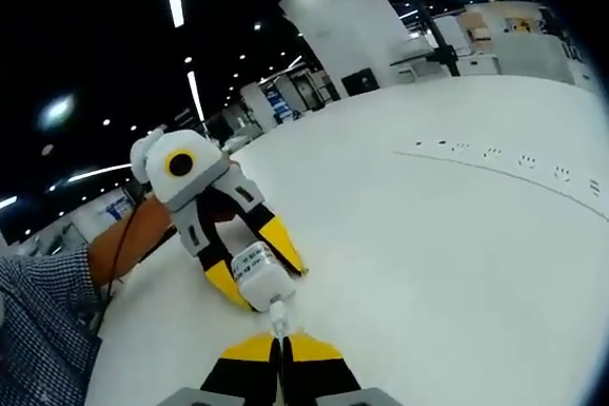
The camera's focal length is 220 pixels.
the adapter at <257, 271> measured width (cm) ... 3.6
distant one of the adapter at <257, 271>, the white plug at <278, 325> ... adapter
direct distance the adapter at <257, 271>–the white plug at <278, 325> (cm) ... 4.1
